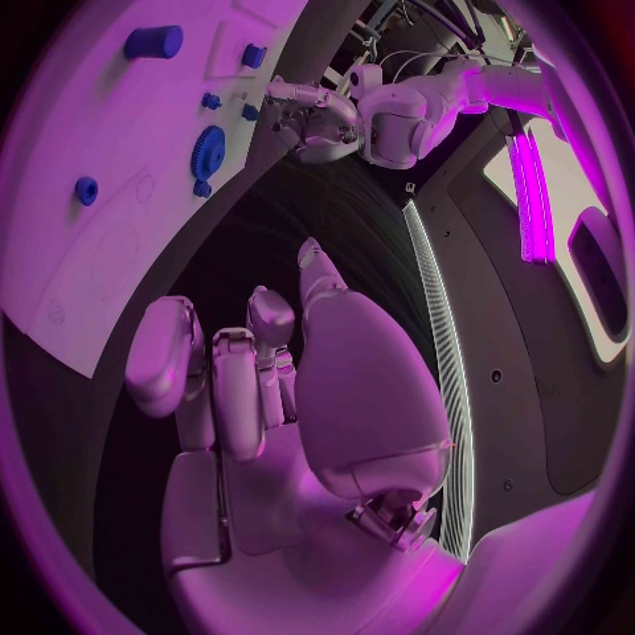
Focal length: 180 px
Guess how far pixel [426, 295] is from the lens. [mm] ~1644 millimeters
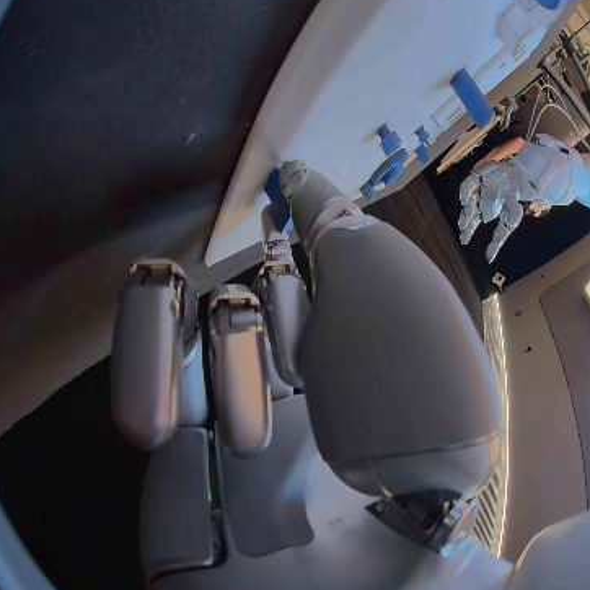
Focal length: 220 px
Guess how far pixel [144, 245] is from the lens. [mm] ~103 millimeters
